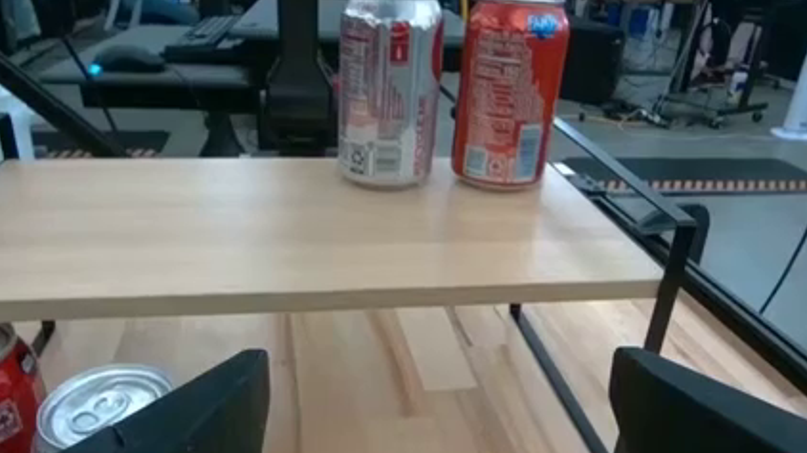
The side-to-side move that centers the gripper on the red can at 515,50 is 65 millimeters to the right.
Right now, the Diet Coke can at 391,43 is 300 millimeters from the gripper tips.
Looking through the camera, the red can at 515,50 is about 373 millimeters away.
In tool coordinates, the vertical delta from the gripper's pointing axis to the red can at 515,50 is 44 millimeters up.
